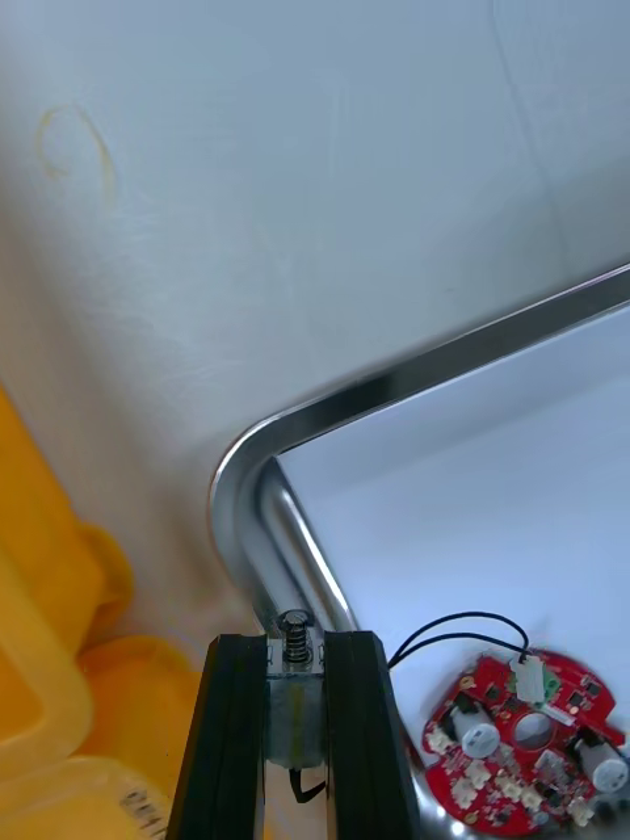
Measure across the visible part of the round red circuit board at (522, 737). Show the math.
Actual span ≈ 9.0 cm
Edge pixels: (473, 825), (567, 658)
Span in the image = √((567 - 473)² + (825 - 658)²) = 192 px
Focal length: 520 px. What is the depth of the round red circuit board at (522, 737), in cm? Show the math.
Depth = focal length × actual span / span in the image = 520 × 9.0 / 192 = 24.4 cm
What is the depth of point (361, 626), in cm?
21.9
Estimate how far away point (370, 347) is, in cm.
19.2
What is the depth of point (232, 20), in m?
0.163
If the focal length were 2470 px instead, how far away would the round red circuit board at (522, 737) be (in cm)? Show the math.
Depth = focal length × actual span / span in the image = 2470 × 9.0 / 192 = 115.8 cm
